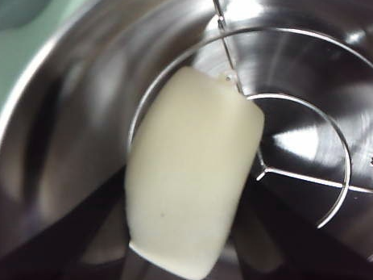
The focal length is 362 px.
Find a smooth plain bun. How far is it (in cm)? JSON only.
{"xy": [193, 178], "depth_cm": 9.1}
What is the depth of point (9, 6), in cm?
10.8
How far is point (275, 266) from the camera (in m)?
0.076
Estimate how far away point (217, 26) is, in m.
0.132
